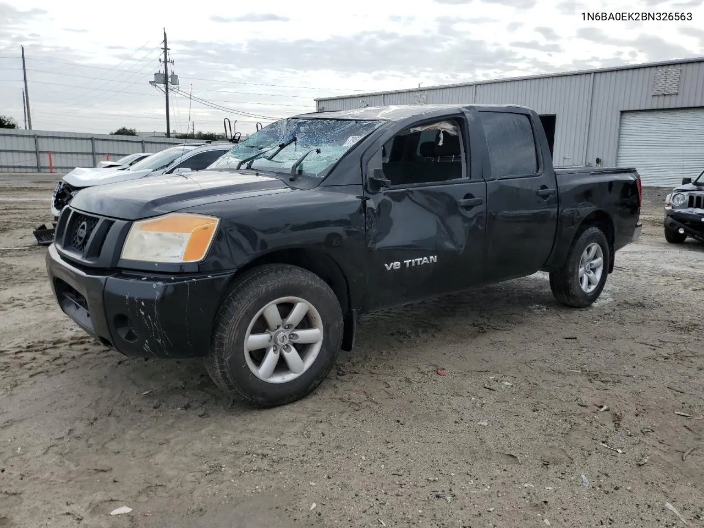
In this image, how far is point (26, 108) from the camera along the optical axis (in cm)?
6262

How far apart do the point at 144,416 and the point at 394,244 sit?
1852mm

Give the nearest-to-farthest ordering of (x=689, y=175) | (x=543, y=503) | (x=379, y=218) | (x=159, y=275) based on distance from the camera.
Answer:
(x=543, y=503) < (x=159, y=275) < (x=379, y=218) < (x=689, y=175)

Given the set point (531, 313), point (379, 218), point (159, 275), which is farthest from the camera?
point (531, 313)

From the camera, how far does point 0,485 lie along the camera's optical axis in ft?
8.57

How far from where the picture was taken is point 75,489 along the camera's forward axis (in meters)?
2.59

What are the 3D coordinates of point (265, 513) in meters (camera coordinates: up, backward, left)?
(-1.06, -2.44, 0.37)

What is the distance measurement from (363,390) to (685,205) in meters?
8.63

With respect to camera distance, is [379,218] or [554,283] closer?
[379,218]

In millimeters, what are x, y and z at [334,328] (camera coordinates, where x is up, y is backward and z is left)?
(-393, -3496, 109)

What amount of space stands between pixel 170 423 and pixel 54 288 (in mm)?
1243

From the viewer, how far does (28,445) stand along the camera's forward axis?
2.96 m

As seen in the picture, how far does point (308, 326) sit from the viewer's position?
11.3ft

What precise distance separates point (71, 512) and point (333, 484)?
112cm

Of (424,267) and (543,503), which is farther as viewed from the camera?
(424,267)

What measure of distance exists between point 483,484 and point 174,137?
129ft

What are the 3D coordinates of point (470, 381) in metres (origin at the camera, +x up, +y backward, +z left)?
(-0.78, -3.82, -0.79)

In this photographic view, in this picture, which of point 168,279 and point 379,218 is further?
point 379,218

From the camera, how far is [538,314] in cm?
547

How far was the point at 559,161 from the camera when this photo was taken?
23344 mm

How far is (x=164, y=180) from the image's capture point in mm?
3836

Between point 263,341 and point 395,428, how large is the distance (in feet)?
2.88

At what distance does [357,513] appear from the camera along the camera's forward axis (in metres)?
2.44
